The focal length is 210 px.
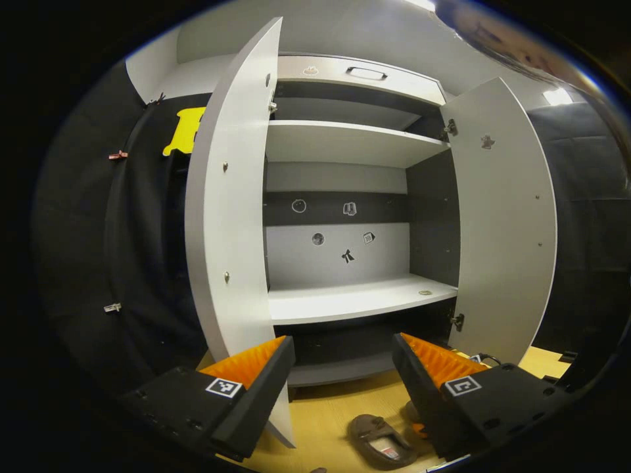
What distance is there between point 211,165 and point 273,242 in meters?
0.533

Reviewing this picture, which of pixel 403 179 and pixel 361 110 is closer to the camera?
pixel 361 110

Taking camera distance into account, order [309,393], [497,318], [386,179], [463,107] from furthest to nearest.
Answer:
[386,179] → [309,393] → [463,107] → [497,318]

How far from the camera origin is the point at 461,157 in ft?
1.328

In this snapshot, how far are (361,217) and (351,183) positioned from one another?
0.445 ft

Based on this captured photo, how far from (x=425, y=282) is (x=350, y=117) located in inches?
26.22

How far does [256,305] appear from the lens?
0.875 feet

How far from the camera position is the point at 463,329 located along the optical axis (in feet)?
1.296

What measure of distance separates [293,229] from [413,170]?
474 mm

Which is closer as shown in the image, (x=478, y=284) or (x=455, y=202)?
(x=478, y=284)

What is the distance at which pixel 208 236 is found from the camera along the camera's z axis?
134 millimetres

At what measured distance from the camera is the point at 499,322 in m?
0.283

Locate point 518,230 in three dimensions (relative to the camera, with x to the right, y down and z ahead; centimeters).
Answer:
(38.4, -1.6, 25.9)

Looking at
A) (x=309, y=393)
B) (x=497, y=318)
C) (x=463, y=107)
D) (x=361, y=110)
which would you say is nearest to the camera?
(x=497, y=318)

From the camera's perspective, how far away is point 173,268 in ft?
2.392

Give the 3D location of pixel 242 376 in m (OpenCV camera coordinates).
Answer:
(-0.045, 0.088, 0.089)

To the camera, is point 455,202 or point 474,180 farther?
point 455,202

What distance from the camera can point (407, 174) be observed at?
688 millimetres

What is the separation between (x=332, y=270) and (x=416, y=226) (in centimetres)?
33.5

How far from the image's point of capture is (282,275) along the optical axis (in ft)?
2.167

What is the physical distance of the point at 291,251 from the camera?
0.664 metres

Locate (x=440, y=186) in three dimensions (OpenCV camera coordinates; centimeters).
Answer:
(35.4, -16.7, 51.3)

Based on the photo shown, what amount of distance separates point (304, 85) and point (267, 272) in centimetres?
61.0
